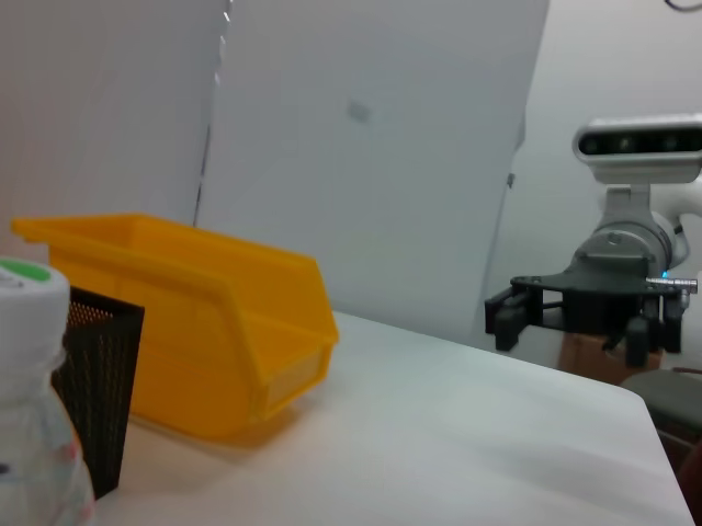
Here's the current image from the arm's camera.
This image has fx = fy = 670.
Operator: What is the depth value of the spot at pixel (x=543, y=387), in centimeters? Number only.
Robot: 72.9
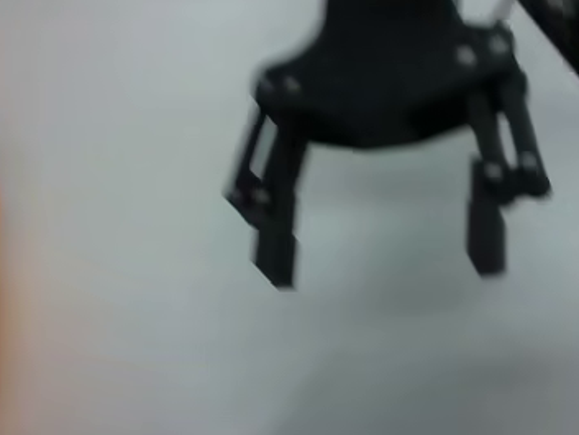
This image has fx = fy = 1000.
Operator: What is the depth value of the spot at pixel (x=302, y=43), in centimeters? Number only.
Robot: 55.3
